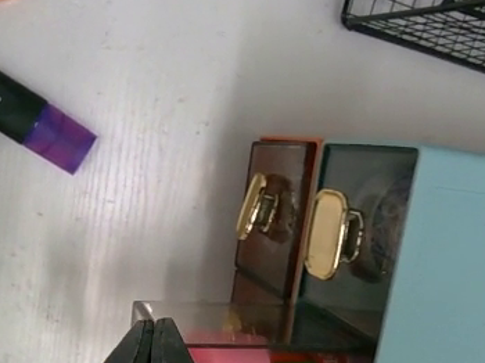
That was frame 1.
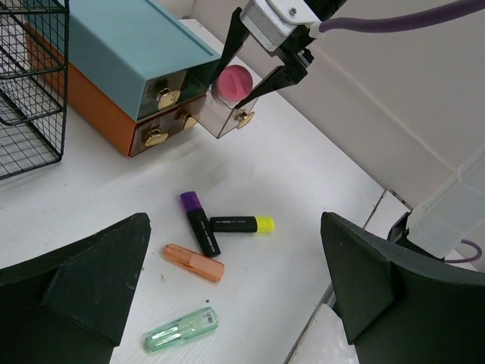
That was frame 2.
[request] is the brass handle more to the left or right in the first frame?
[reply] right
